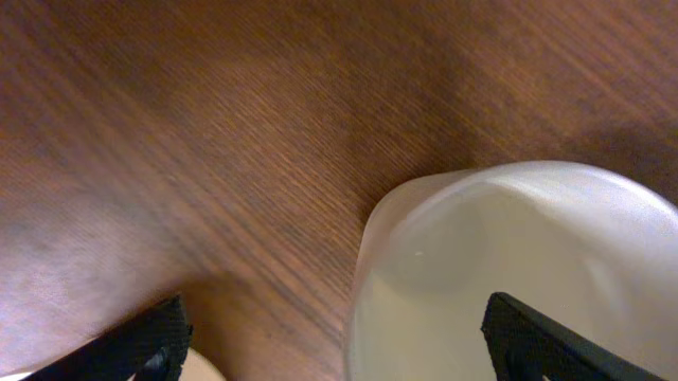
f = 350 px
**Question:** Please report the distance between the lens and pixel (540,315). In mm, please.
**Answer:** 77

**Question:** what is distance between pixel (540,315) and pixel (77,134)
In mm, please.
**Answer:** 185

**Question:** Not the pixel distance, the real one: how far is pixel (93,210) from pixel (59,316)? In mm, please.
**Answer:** 55

